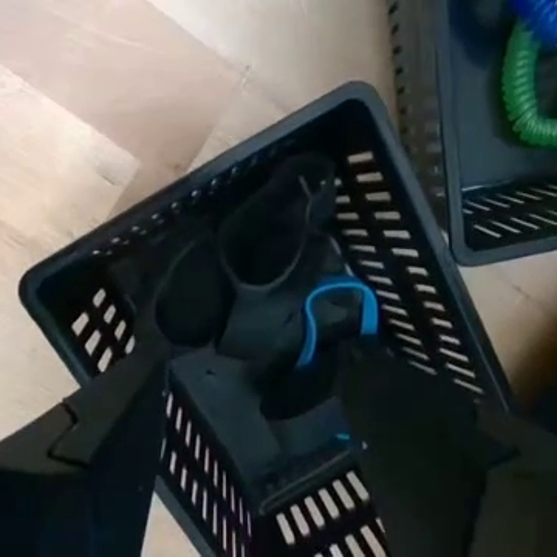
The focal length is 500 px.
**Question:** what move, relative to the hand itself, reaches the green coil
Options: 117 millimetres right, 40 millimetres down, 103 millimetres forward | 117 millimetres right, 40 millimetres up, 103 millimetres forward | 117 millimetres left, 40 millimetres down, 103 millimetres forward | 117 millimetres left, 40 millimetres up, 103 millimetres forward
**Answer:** 117 millimetres right, 40 millimetres up, 103 millimetres forward

